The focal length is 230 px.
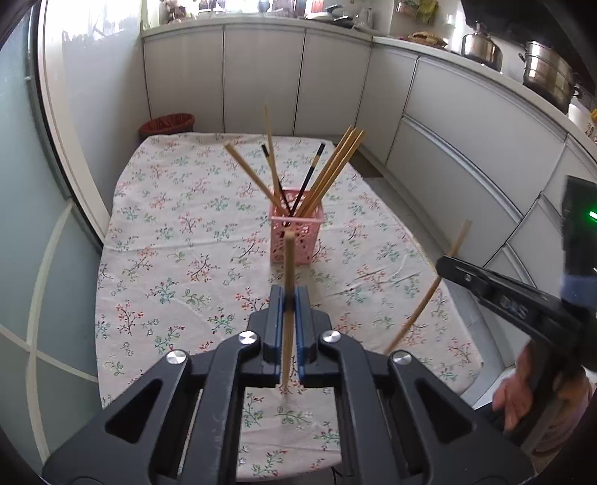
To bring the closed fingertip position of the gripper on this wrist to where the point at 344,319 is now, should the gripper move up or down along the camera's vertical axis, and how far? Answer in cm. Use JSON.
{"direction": "down", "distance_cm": 8.8}

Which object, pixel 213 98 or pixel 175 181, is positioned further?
pixel 213 98

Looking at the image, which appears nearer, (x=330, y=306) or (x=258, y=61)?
(x=330, y=306)

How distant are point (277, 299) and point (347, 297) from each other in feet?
0.862

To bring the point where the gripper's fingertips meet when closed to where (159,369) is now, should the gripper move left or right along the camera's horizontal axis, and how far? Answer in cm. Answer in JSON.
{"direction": "left", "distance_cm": 4.0}

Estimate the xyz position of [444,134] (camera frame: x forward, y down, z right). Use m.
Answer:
(0.690, -0.397, 0.615)

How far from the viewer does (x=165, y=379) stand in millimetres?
50

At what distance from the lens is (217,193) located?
1.563 feet

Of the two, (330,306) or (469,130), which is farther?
(469,130)

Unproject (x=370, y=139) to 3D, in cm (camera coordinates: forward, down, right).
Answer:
(118.4, -55.4, 46.9)

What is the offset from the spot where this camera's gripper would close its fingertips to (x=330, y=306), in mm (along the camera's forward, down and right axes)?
(194, 71, 62)

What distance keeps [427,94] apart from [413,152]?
0.928 feet

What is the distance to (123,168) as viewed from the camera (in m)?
0.653

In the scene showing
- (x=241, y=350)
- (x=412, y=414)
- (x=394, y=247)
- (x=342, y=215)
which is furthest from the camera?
(x=342, y=215)

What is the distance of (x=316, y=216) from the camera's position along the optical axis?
1.085ft

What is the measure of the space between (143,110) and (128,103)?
201 mm

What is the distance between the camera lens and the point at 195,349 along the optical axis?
10.18 inches

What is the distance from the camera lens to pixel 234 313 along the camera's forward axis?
0.305 metres

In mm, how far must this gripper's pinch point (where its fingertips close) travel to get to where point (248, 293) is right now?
213

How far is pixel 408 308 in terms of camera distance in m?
0.327

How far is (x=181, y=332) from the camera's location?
272 mm

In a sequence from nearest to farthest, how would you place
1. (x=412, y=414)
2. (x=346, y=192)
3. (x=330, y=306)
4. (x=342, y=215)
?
(x=412, y=414), (x=330, y=306), (x=342, y=215), (x=346, y=192)

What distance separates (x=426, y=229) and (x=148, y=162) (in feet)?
3.665

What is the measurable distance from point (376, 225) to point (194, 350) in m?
0.405

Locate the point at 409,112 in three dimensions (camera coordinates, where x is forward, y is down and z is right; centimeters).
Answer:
(84.0, -56.7, 55.3)

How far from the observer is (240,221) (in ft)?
1.412

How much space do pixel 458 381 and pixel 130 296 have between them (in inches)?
21.11
